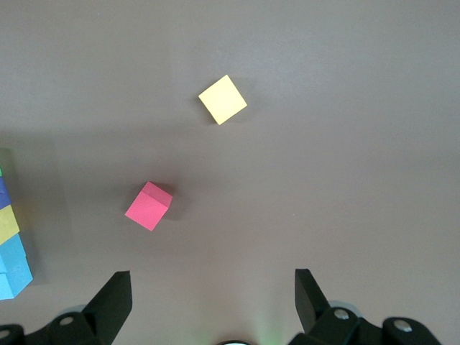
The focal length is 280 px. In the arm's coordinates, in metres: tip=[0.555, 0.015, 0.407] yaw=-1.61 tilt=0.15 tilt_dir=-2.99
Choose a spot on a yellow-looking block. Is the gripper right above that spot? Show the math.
Yellow-looking block: at (223, 100)
Going straight down, the gripper lands at: (218, 150)
Error right in the image ≈ 0.011 m
Error up in the image ≈ 0.099 m
Image right, in the arm's axes = (cos(yaw), sin(yaw)) = (cos(-1.61), sin(-1.61)) = (-0.039, -0.999)
Image up, in the arm's axes = (-sin(yaw), cos(yaw)) = (0.999, -0.039)
Move = error right × image right + error up × image up = 0.011 × (-0.039, -0.999) + 0.099 × (0.999, -0.039) = (0.098, -0.015) m
New position = tip + move = (0.555, 0.015) + (0.098, -0.015) = (0.653, 0.000) m
Distance to move = √(0.098² + (-0.015)²) = 0.099 m
Lined up (within 0.02 m)? 0.099 ≥ 0.02, so no
